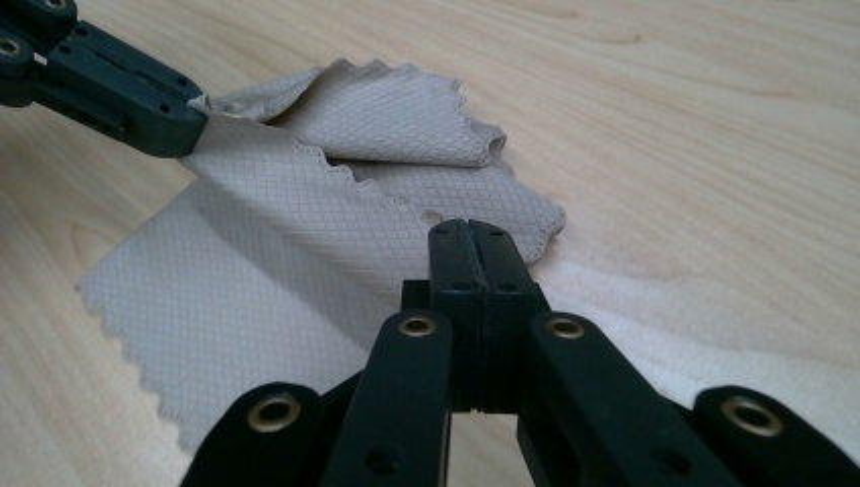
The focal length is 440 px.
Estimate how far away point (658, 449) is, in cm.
4.9
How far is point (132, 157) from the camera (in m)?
0.200
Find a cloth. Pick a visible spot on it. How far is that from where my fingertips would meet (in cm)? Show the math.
Where the fingertips would meet: pixel (464, 269), depth ≈ 11.2 cm
Cloth: pixel (242, 293), depth ≈ 16.2 cm
Ahead = object depth - fingertip depth = 16.2 - 11.2 = 5.0 cm
Right of the fingertips ≈ -7.8 cm
Down from the fingertips ≈ 1.2 cm
Distance = √(ahead² + right² + down²) = √(5.0² + (-7.8)² + 1.2²) = 9.3 cm
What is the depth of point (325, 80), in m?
0.168
